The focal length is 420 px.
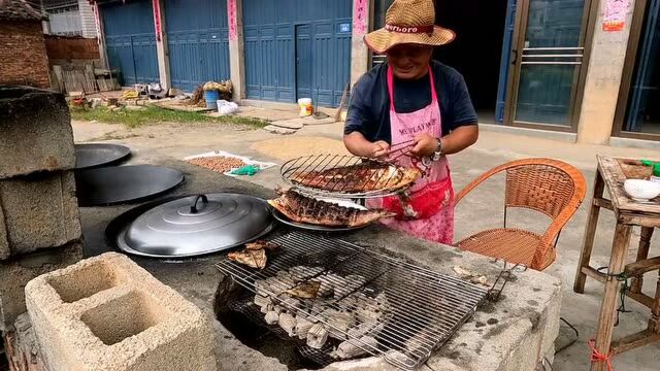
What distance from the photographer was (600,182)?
3189 millimetres

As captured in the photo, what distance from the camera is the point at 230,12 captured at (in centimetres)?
1334

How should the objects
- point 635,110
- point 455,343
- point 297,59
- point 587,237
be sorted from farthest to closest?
point 297,59
point 635,110
point 587,237
point 455,343

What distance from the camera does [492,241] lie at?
9.46 feet

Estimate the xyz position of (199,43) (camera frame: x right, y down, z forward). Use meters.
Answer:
(-4.75, -5.16, 15.12)

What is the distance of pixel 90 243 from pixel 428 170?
1.90m

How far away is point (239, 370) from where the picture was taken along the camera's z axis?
1322mm

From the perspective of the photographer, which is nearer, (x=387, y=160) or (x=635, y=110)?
(x=387, y=160)

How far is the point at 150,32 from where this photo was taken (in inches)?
672

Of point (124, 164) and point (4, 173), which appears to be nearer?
point (4, 173)

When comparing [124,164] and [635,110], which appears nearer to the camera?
[124,164]

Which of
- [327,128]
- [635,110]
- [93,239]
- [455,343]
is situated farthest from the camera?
[327,128]

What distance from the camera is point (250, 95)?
1426 centimetres

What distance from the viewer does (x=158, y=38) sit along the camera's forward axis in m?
16.4

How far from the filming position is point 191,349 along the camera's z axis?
3.47 ft

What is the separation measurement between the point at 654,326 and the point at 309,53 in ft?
35.7

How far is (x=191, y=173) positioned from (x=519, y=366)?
2.80 m

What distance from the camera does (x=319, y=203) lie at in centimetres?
240

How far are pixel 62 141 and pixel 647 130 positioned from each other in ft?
29.4

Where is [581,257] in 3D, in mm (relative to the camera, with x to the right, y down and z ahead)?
(1994, 569, 3303)

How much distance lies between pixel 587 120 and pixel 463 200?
13.3 ft

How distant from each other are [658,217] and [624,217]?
5.3 inches

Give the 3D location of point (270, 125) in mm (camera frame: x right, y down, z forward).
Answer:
(-1506, -1532, 10562)
